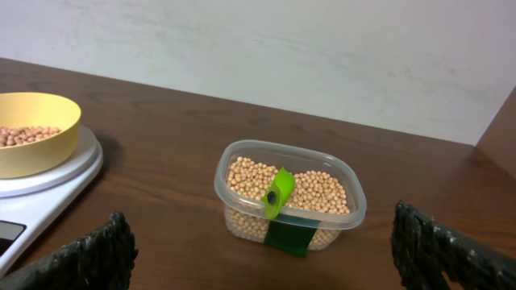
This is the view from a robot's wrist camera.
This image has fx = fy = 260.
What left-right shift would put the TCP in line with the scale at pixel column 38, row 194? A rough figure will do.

Left by 0.22 metres

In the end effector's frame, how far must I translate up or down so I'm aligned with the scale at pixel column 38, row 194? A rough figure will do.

Down by 0.09 metres

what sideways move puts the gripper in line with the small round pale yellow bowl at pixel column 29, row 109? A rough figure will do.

Left by 0.27 metres

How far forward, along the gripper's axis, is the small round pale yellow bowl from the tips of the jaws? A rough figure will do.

About 0.22 metres

